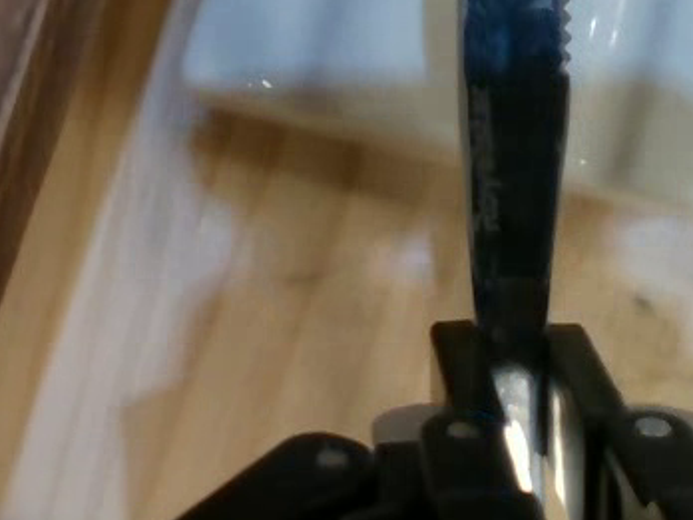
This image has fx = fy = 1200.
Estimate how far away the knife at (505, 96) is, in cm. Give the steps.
True span: about 1.3 cm
Endpoints: (462, 96), (566, 96)
Apparent span = 566 - 462 = 104 px
Distance = focal length * true span / apparent span = 1200 * 1.3 / 104 = 15.0 cm
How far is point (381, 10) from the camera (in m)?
0.232
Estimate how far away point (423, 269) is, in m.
0.245
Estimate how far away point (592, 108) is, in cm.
22.3
